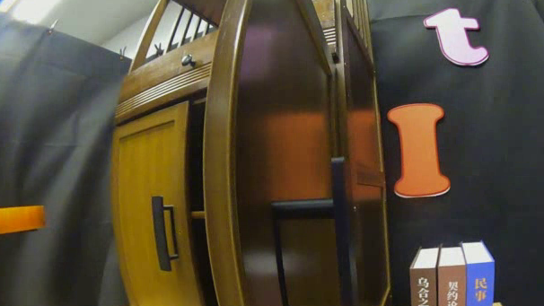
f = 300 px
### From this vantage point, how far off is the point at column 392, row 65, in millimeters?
855 mm.

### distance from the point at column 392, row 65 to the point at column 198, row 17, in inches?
31.2 in.

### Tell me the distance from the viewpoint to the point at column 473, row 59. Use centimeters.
72.0 cm.

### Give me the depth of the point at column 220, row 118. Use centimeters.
11.7 cm.

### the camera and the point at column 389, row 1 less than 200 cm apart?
Yep.

